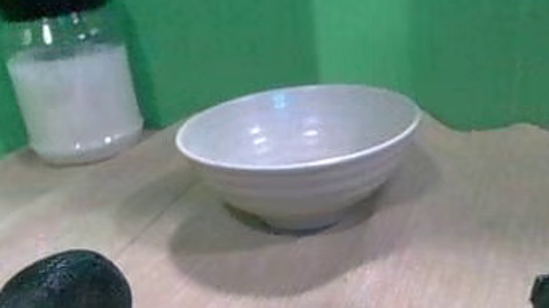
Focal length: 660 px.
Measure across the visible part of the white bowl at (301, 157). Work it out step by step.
True size ≈ 12.0 cm
Opposite edges: (191, 164), (406, 152)
Size in pixels = √((406 − 191)² + (164 − 152)²) = 215 px
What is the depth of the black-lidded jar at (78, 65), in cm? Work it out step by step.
True size ≈ 9.9 cm
Opposite edges: (13, 80), (127, 54)
Size in pixels = √((127 − 13)² + (80 − 54)²) = 117 px
Depth = focal length × true size / size in pixels = 660 × 9.9 / 117 = 55.8 cm
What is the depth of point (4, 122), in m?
0.59
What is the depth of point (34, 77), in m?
0.54
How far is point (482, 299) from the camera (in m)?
0.33
